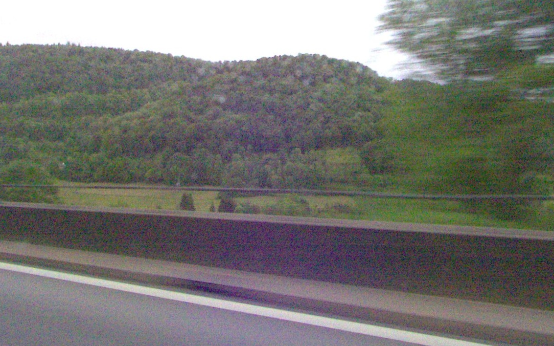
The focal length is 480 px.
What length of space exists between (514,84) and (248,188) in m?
15.5

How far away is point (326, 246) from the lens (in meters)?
6.05

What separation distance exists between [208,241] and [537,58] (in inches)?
635

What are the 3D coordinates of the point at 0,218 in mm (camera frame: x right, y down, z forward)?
(-5667, 897, 9679)

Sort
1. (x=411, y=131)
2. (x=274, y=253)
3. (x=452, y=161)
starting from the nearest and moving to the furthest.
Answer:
(x=274, y=253)
(x=452, y=161)
(x=411, y=131)

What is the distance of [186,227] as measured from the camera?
7.18 metres

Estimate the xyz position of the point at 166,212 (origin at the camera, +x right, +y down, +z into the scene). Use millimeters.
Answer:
(-1749, 599, 7544)

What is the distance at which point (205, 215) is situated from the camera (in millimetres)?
7160

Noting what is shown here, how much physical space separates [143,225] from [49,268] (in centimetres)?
167

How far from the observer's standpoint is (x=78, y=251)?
8.28 metres

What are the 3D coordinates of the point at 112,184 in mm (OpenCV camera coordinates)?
(-2878, 201, 8306)

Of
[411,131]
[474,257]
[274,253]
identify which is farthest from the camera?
[411,131]

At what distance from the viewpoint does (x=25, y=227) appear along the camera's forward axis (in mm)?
9296

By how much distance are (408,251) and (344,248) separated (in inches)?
30.3

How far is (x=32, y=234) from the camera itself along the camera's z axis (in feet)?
30.0

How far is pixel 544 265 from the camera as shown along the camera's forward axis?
16.0 feet

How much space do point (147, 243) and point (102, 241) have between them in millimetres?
1039

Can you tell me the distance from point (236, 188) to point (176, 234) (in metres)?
1.23

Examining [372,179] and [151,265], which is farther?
[372,179]

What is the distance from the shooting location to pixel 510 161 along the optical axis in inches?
717

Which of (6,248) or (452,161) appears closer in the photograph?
(6,248)

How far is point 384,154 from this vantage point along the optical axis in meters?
47.1
